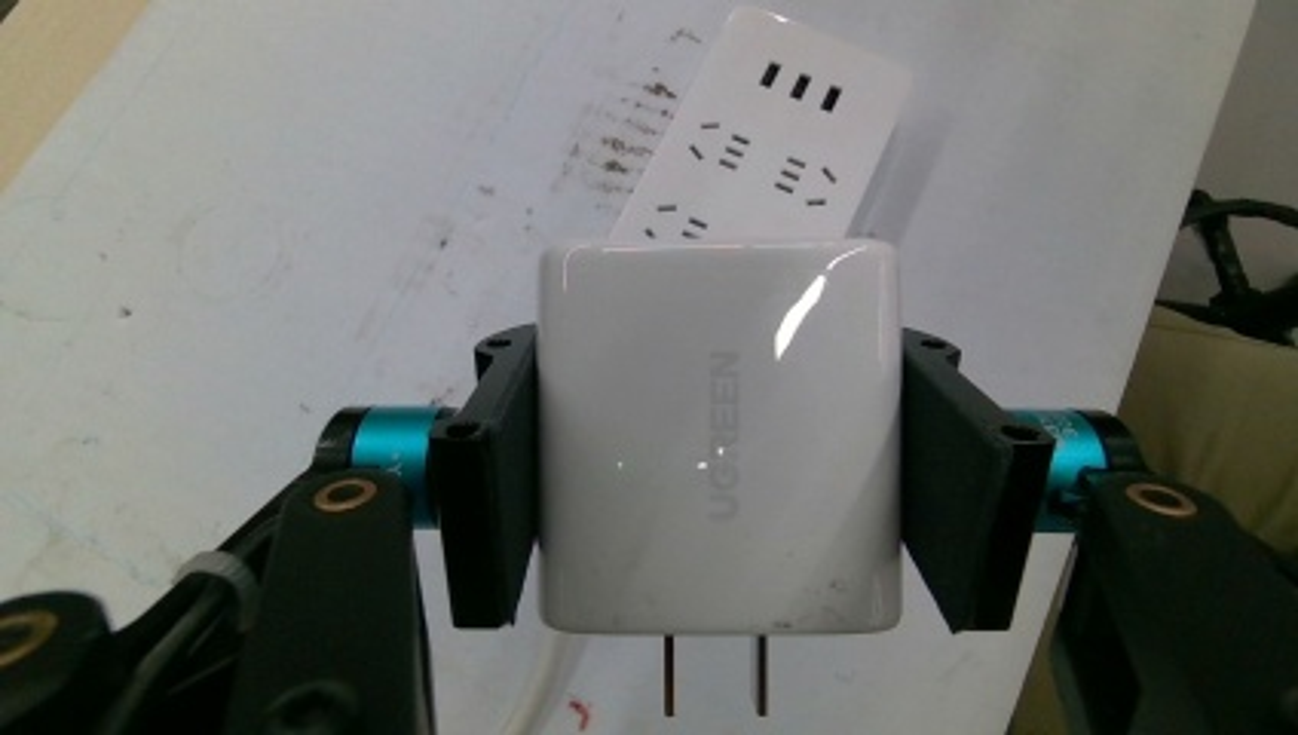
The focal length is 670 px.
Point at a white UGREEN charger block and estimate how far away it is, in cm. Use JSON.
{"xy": [717, 347], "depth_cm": 8.9}
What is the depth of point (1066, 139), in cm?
30.5
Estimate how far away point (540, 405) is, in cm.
9.4
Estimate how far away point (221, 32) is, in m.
0.338
